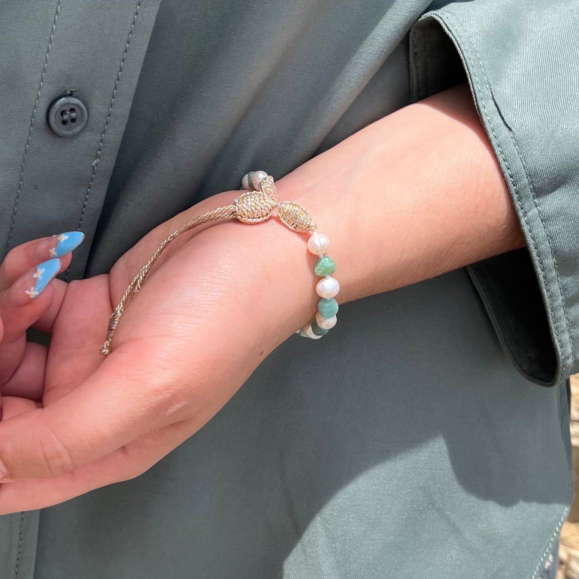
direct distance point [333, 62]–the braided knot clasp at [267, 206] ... 55 mm
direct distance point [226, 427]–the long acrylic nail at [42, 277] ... 83 mm
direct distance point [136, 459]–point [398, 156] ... 132 mm
